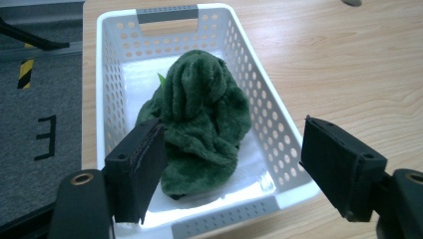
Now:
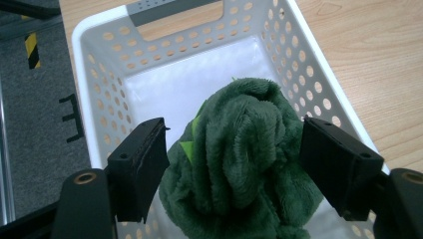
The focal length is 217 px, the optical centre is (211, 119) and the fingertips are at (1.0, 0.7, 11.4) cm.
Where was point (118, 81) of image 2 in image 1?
[118, 64]
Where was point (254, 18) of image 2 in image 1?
[218, 37]
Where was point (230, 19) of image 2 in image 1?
[202, 34]
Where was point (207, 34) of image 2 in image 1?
[185, 41]
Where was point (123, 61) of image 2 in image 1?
[124, 48]
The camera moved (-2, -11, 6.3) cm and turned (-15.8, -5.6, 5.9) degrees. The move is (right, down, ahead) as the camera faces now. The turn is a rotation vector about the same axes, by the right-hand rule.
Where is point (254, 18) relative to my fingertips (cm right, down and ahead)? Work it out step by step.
Match in image 1: (218, 37)
Lens distortion: small
With the camera's turn undone = (218, 37) rotated by (15.8, 5.6, -5.9) degrees = (229, -44)
Disparity in y = -44 - 18 = -62 px
Pixels from centre = -44 - 119 = -163 px
Depth = (focal length * move down - pixels from centre * move ahead) / disparity = (217 * (-11) - (-163) * 6.3) / (-62) = (-2387 - (-1026.9)) / (-62) = -1360.1 / (-62) = 21.9 cm
Right of the camera = (x - centre x) * depth / focal length = (254 - 211) * 21.9 / 217 = 4.3 cm
Down from the camera = (y - centre y) * depth / focal length = (18 - 119) * 21.9 / 217 = -10.2 cm
From the fingertips = (right, down, depth) - fingertips = (4.3, -10.2, 21.9) - (1.0, 0.7, 11.4) = (3.3, -10.9, 10.5) cm
Between the fingers? no
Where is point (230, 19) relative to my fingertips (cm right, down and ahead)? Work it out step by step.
Match in image 1: (202, 34)
Lens distortion: small
With the camera's turn undone = (202, 34) rotated by (15.8, 5.6, -5.9) degrees = (210, -45)
Disparity in y = -45 - 19 = -64 px
Pixels from centre = -45 - 119 = -164 px
Depth = (focal length * move down - pixels from centre * move ahead) / disparity = (217 * (-11) - (-164) * 6.3) / (-64) = (-2387 - (-1033.2)) / (-64) = -1353.8 / (-64) = 21.2 cm
Right of the camera = (x - centre x) * depth / focal length = (230 - 211) * 21.2 / 217 = 1.9 cm
Down from the camera = (y - centre y) * depth / focal length = (19 - 119) * 21.2 / 217 = -9.8 cm
From the fingertips = (right, down, depth) - fingertips = (1.9, -9.8, 21.2) - (1.0, 0.7, 11.4) = (0.9, -10.5, 9.8) cm
Between the fingers? no
